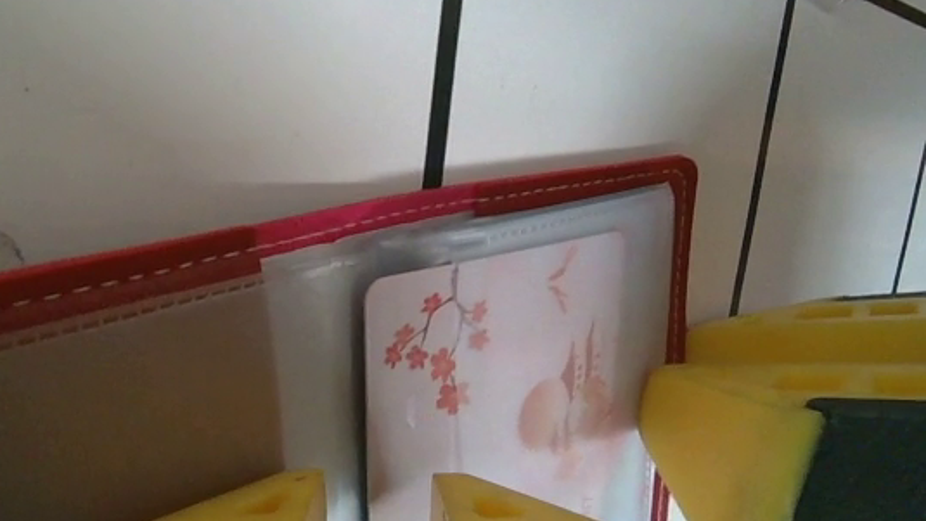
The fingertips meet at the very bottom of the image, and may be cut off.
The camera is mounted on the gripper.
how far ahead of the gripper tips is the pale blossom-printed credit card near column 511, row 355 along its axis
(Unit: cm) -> about 2.8 cm
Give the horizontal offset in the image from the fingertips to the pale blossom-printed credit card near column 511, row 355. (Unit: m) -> 0.023 m right
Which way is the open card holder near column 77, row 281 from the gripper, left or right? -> left
